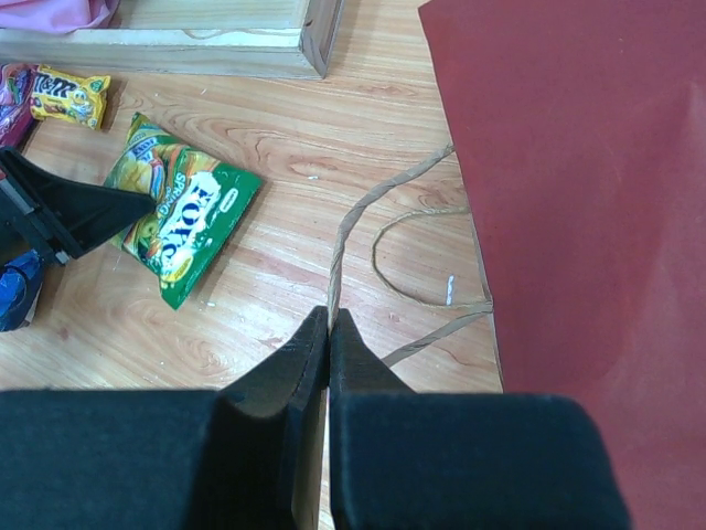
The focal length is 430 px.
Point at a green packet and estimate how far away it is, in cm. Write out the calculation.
Pixel: (202, 193)
Edge pixels: (138, 259), (197, 150)
Size in pixels = sqrt((197 - 138)^2 + (259 - 150)^2) = 124 px
Physical size ≈ 12.0 cm
Depth = focal length * physical size / size in pixels = 430 * 12.0 / 124 = 41.6 cm
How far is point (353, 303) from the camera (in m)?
0.354
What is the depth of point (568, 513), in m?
0.028
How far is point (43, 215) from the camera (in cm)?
34.5
